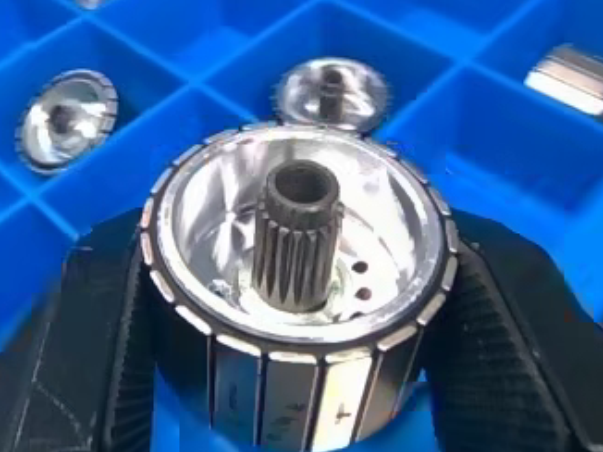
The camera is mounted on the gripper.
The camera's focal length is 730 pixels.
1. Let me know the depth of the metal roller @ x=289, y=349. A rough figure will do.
It's roughly 0.07 meters from the lens.
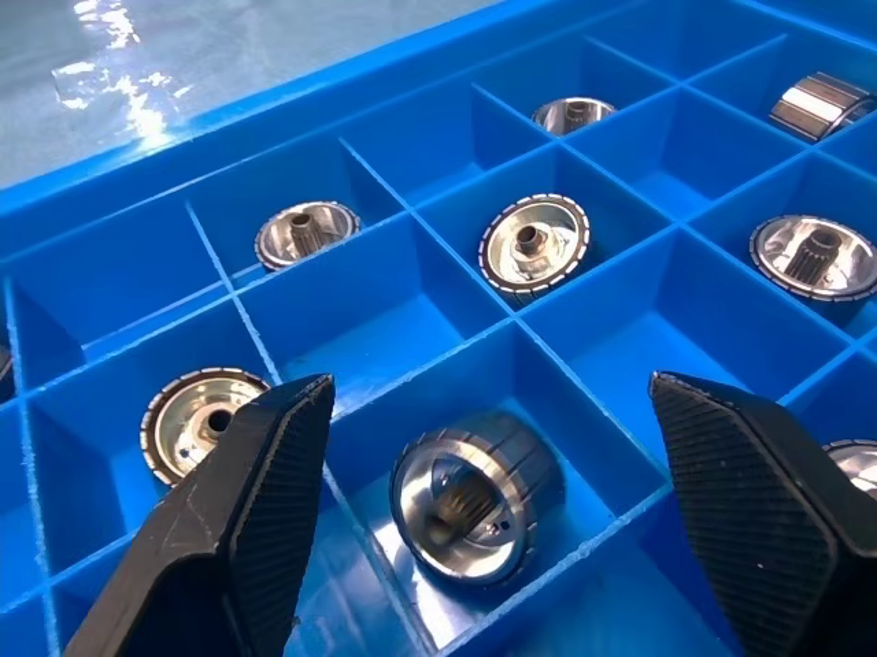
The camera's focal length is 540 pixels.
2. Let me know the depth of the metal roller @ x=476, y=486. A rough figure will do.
It's roughly 0.12 meters from the lens.
